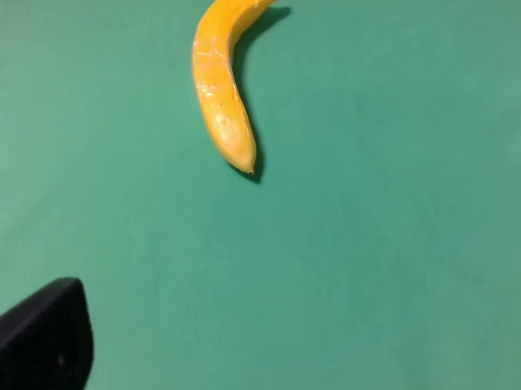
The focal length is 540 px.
Query: how far r the fingers from the banana near (220, 76)
Roughly is fine.
Result: 31 centimeters.
